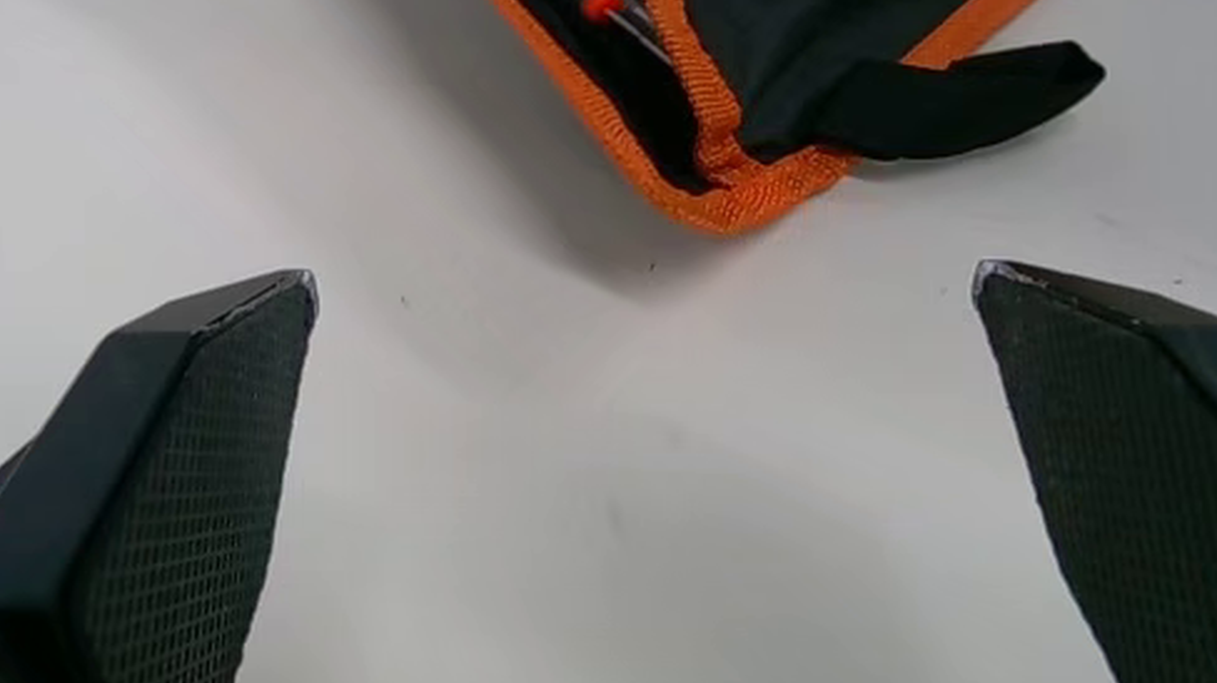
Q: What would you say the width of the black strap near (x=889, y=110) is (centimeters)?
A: ~2 cm
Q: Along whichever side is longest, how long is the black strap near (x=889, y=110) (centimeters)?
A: ~5 cm
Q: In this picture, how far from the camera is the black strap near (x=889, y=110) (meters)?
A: ~0.19 m
